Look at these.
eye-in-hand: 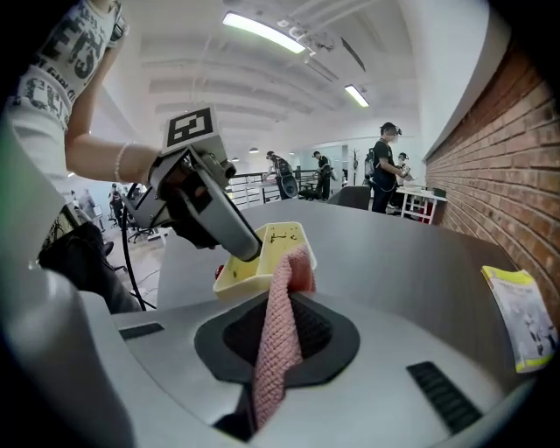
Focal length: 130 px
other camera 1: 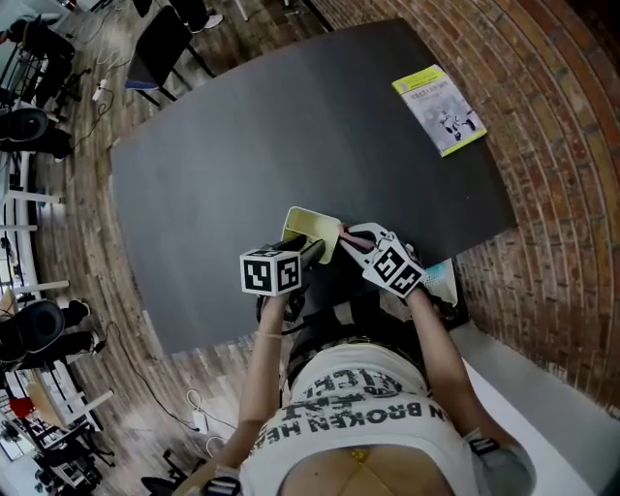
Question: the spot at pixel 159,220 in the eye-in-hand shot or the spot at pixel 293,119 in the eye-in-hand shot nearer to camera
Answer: spot at pixel 159,220 in the eye-in-hand shot

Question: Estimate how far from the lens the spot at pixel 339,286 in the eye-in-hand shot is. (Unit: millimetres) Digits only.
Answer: 205

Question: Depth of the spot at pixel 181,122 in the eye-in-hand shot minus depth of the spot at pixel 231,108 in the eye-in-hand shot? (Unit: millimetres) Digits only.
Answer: -3394

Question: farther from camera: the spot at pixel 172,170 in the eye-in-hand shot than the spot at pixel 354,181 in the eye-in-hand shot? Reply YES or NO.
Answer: NO.

